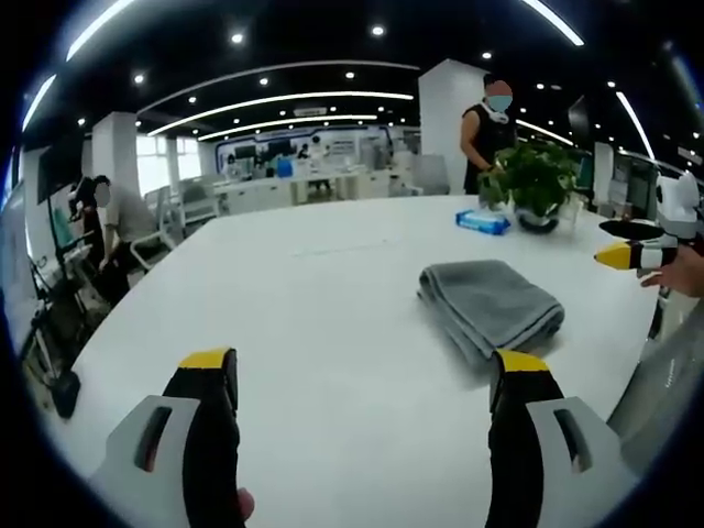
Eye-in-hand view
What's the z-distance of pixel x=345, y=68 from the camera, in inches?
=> 117.5in.
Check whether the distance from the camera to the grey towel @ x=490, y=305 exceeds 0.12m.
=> Yes.
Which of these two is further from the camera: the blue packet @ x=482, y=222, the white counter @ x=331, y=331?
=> The blue packet.
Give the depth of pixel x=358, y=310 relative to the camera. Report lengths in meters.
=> 0.335m.
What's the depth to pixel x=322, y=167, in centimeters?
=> 297.3cm.
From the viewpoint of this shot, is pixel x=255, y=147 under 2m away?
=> No.
